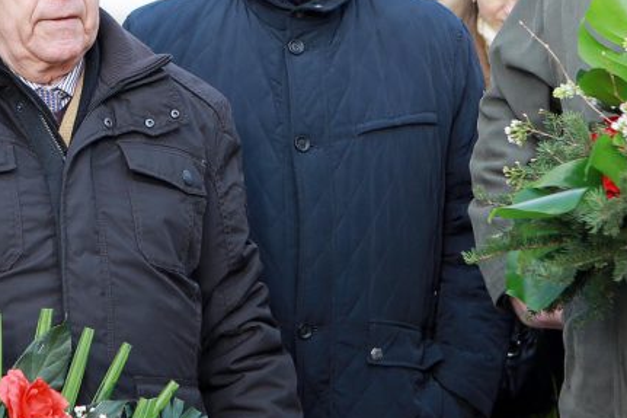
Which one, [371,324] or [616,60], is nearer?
[616,60]

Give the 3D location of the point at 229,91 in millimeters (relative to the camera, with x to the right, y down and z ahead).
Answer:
(-201, -281, 4085)

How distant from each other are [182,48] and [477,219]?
0.96 metres

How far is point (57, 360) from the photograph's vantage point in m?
3.02

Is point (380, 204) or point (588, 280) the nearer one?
point (588, 280)

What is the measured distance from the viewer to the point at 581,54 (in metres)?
3.18

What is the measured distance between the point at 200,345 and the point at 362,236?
0.67m

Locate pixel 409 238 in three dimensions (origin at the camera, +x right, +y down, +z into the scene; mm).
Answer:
(225, 68, 4055)

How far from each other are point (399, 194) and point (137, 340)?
981 mm

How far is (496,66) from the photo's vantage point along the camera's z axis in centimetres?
367

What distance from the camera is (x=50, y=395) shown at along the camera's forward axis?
286cm

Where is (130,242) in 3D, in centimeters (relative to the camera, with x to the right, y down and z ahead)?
(-35, 6, 330)

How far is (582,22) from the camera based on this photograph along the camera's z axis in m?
3.24

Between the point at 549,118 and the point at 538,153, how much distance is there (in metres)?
0.13

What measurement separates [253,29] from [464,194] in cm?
65

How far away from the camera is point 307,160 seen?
13.2 ft

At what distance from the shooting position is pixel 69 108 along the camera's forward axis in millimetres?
3456

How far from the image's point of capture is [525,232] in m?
3.03

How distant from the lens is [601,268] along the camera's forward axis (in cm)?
305

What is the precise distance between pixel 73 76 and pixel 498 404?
1635mm

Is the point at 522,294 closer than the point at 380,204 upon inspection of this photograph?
Yes
